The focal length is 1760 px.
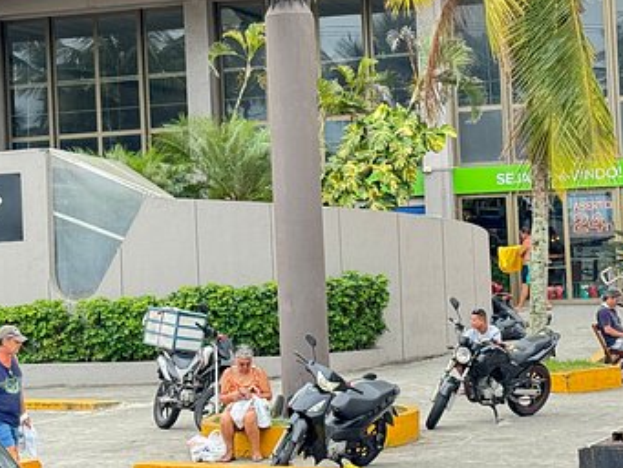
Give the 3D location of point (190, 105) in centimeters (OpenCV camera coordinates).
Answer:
(-310, -331, 4505)

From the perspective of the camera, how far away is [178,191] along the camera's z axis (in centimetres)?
3245

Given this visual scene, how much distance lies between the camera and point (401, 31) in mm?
42203

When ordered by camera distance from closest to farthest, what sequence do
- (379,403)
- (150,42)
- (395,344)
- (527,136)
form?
(379,403)
(527,136)
(395,344)
(150,42)

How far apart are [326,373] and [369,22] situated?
29.0 metres

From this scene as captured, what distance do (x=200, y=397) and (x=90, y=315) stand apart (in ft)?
22.6

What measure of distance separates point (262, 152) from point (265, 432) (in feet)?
51.7

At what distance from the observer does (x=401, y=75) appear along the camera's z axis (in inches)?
1709

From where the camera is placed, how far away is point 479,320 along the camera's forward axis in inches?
765

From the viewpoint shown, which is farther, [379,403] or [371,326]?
[371,326]

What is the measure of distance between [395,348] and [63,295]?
5.34 metres

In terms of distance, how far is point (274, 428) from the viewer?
55.8 ft

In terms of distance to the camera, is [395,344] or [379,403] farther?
[395,344]

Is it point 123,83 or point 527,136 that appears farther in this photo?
point 123,83

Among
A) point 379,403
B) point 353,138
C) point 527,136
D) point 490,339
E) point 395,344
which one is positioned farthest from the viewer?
point 353,138

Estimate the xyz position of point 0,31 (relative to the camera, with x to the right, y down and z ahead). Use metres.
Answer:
(-8.37, -5.43, 46.98)

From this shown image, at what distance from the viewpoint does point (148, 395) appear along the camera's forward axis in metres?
24.9

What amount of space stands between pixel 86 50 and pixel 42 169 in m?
19.9

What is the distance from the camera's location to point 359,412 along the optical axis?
52.4ft

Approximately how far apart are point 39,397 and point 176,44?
22.2 metres

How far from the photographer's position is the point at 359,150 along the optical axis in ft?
111

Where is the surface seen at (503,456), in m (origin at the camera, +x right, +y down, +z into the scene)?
(1.85, 2.14, 17.12)

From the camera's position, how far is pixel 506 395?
19.8 metres
